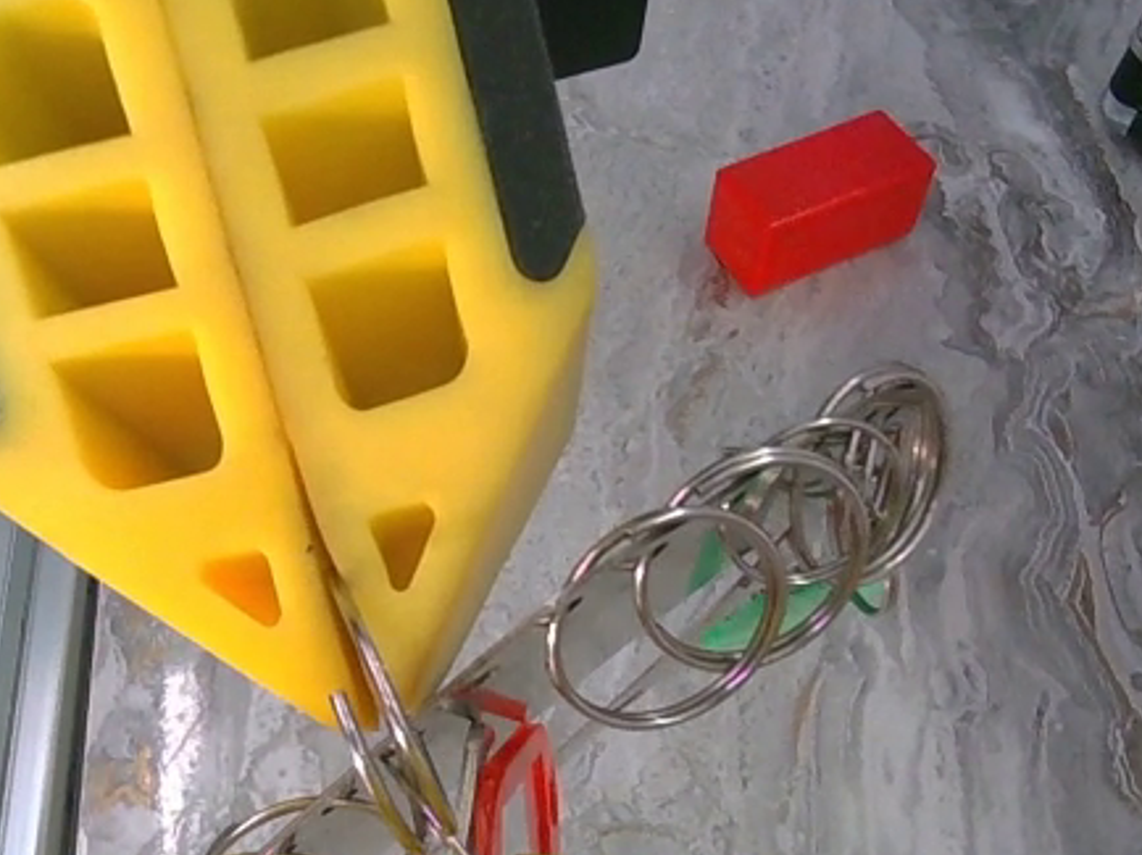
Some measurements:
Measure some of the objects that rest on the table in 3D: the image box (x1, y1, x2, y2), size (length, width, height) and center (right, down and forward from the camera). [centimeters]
- red block: [708, 110, 934, 295], [6.3, 3.1, 3.0], [7.4, -6.5, 33.1] cm

